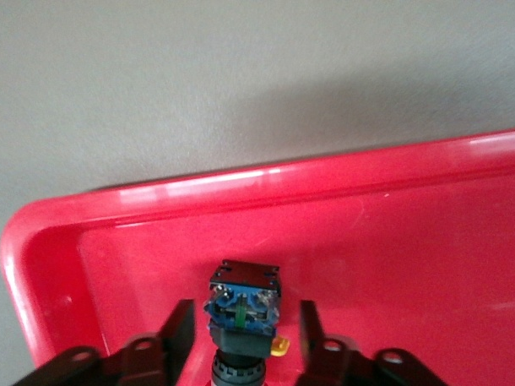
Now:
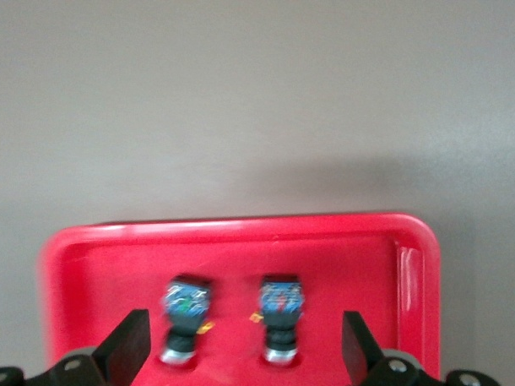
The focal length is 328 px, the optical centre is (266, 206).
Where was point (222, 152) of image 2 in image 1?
[275, 38]
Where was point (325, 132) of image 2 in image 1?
out of view
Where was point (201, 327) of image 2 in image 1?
[271, 349]
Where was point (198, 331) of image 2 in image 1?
[267, 355]
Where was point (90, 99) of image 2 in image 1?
out of view
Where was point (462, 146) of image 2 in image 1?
out of view
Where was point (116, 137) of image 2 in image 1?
[86, 38]
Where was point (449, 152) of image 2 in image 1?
out of view
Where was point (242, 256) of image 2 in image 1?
[327, 224]
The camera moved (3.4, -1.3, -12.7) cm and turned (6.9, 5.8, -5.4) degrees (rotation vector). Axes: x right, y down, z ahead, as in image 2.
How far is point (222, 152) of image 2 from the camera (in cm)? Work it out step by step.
Same point in image 1: (275, 38)
Lens distortion: small
Corrected for the turn = (275, 38) rotated by (-6.9, -5.8, 5.4) degrees = (255, 85)
Disparity in y = 85 - 152 = -67 px
Pixels from centre = 85 - 206 = -121 px
Depth = (focal length * move down - pixels from centre * move ahead) / disparity = (328 * (-1.3) - (-121) * (-12.7)) / (-67) = (-426.4 - 1536.7) / (-67) = -1963.1 / (-67) = 29.3 cm
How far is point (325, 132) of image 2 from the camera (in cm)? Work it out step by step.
Same point in image 1: out of view, so can't triangulate
Depth by eye ~ 28.9 cm
